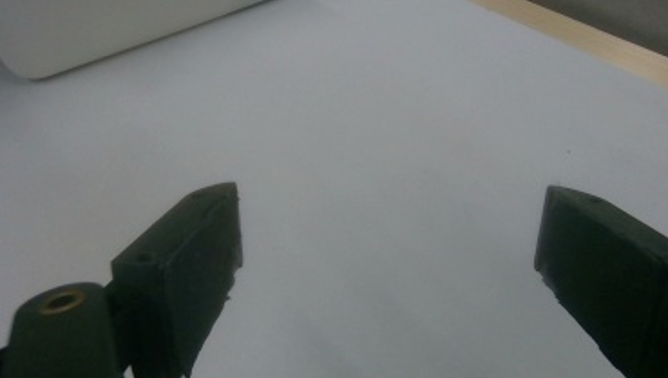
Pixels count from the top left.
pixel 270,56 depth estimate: 32.4 cm
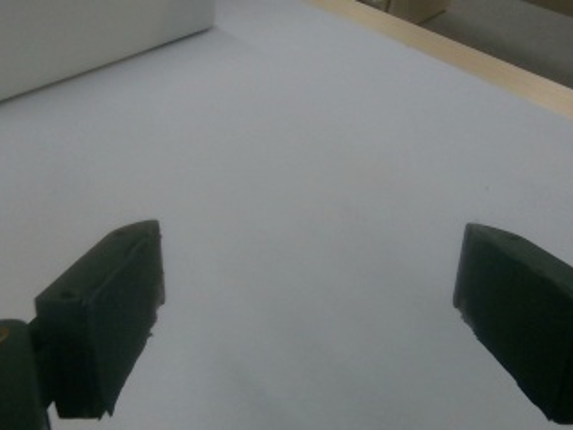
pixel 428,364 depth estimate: 18.6 cm
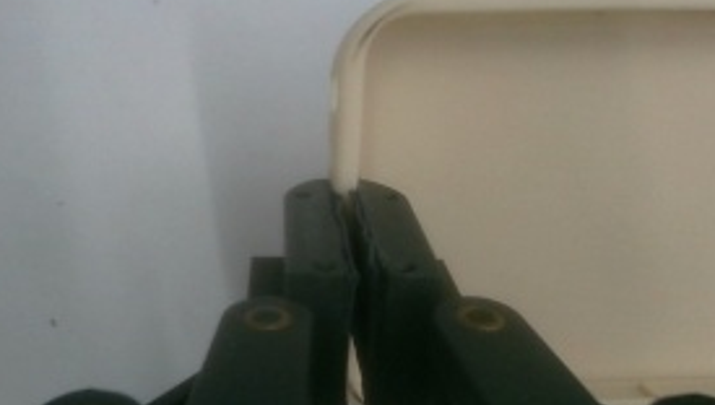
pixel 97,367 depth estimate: 12.7 cm
